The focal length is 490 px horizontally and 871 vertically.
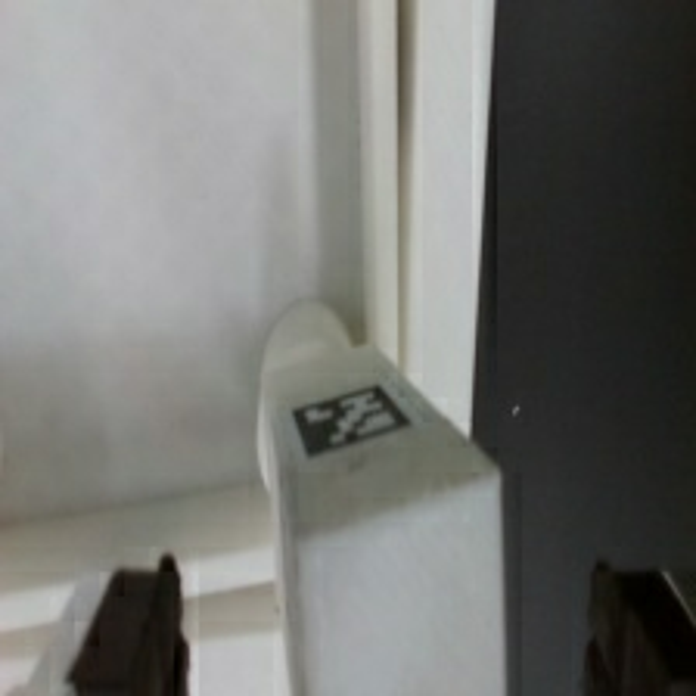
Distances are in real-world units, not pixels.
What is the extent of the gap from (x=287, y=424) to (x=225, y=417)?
0.07m

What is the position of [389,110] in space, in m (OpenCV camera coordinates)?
(0.010, -0.035, 0.132)

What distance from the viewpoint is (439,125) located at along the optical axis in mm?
131

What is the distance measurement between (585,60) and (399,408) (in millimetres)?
114

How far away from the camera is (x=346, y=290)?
0.17m

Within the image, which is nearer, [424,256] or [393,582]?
[393,582]

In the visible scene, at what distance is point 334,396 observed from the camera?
0.353ft

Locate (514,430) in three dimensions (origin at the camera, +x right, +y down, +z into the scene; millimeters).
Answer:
(60, 18, 183)

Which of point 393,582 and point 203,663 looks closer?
point 393,582

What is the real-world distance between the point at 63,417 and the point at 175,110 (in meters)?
0.07

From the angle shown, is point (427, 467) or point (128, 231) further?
point (128, 231)

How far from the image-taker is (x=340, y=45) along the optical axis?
152 millimetres

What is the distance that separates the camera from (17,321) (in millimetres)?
153

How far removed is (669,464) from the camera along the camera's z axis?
19.5 cm

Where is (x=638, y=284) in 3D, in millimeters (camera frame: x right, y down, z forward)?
(104, -12, 180)

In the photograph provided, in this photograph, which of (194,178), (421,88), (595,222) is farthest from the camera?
(595,222)

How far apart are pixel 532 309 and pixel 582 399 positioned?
0.099ft

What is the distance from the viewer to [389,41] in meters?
0.13

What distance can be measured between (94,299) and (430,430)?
0.12m

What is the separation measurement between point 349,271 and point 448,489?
0.10 metres

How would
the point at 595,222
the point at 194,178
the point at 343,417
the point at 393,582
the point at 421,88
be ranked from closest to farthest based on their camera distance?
the point at 393,582, the point at 343,417, the point at 421,88, the point at 194,178, the point at 595,222

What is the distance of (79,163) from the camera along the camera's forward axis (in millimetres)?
147

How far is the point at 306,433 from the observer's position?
0.09 metres
